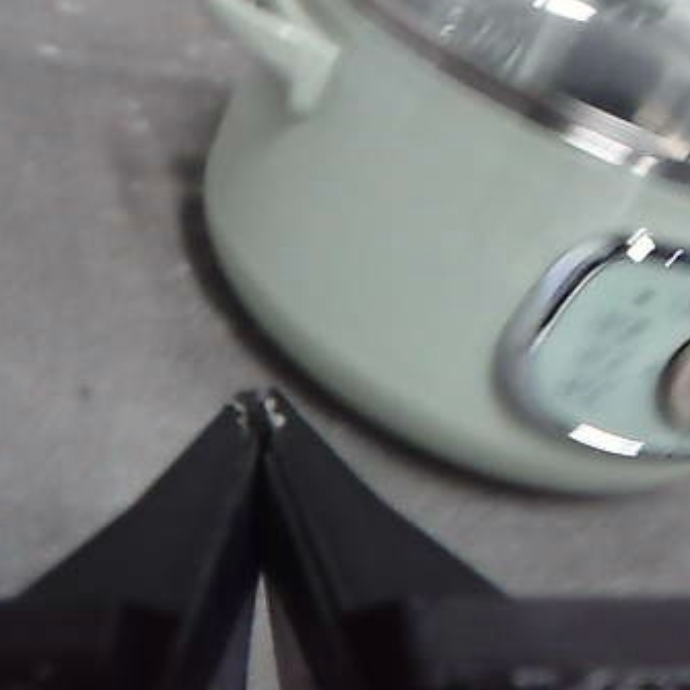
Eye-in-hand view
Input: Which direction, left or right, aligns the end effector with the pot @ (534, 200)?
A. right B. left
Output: A
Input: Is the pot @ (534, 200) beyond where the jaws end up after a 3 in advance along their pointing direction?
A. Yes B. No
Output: A
